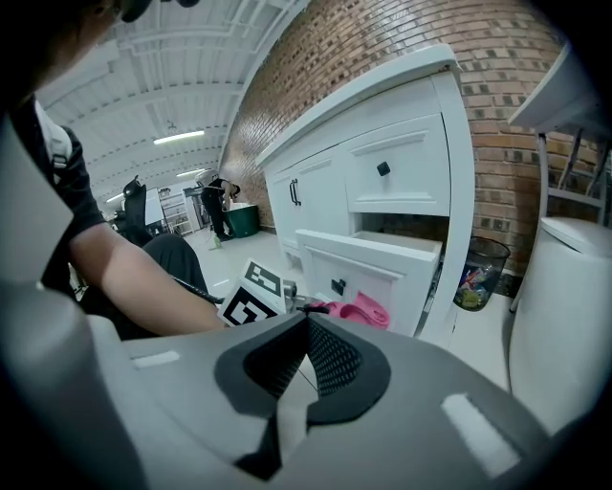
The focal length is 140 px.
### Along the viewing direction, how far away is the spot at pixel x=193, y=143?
3310 mm

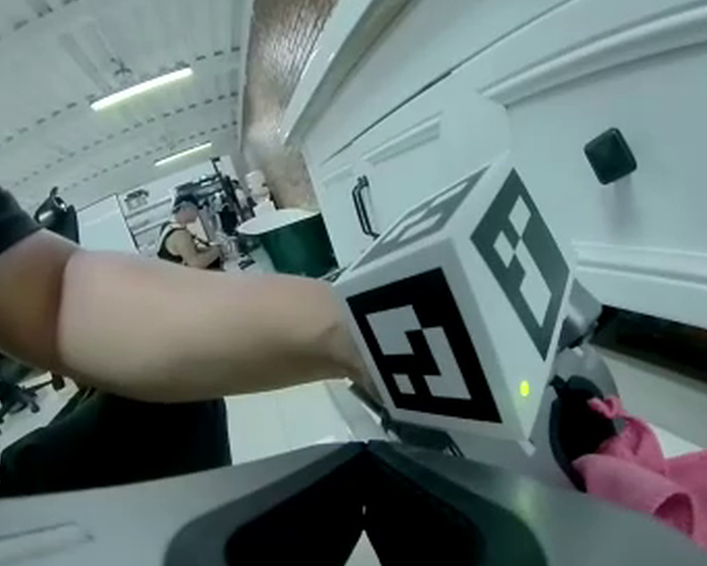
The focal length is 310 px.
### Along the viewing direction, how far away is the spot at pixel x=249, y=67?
3311 mm

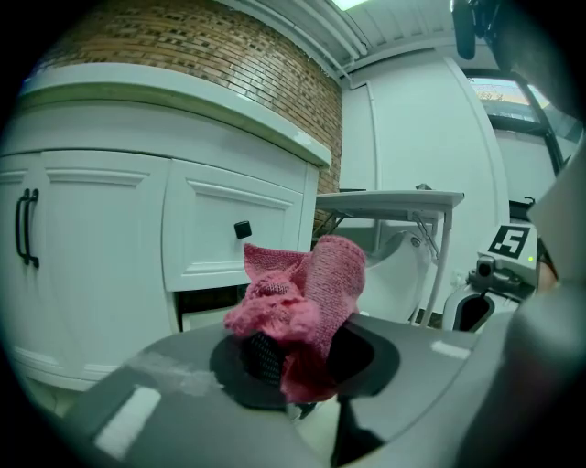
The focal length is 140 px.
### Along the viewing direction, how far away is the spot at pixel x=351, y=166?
1210 mm

